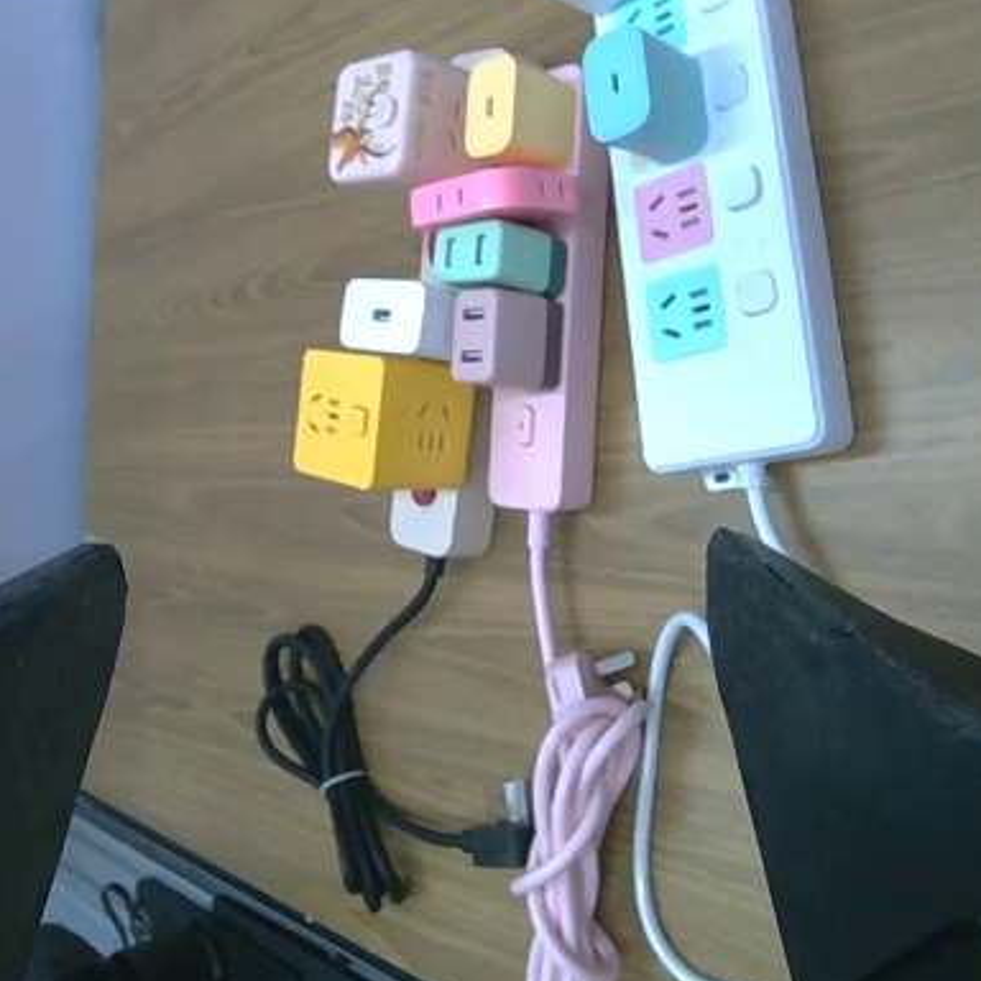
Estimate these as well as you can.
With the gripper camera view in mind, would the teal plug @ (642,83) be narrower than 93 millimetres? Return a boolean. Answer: True
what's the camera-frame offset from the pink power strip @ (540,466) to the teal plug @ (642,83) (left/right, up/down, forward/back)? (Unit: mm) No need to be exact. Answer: Right: 29 millimetres; up: 143 millimetres; back: 88 millimetres
